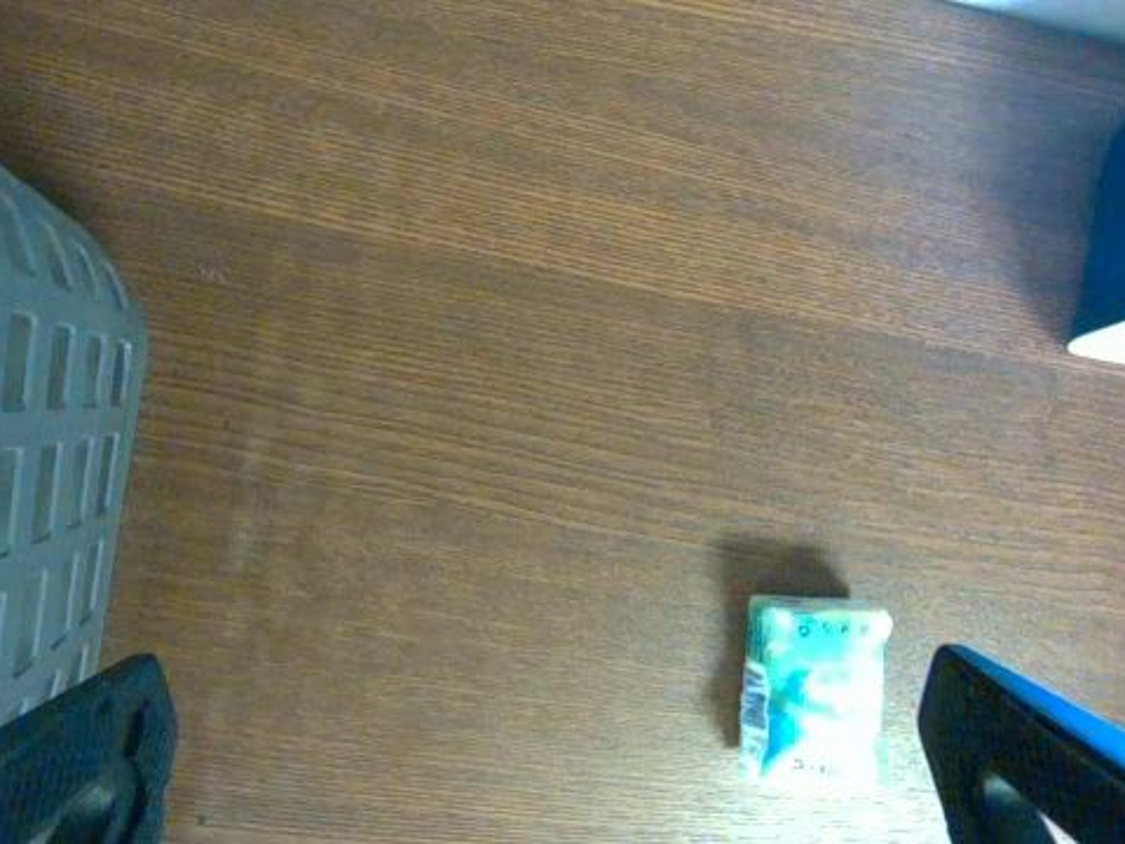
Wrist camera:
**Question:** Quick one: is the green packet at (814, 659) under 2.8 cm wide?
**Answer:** Nope.

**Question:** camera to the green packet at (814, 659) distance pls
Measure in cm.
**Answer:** 30 cm.

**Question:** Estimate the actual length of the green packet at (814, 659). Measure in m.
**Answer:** 0.08 m.

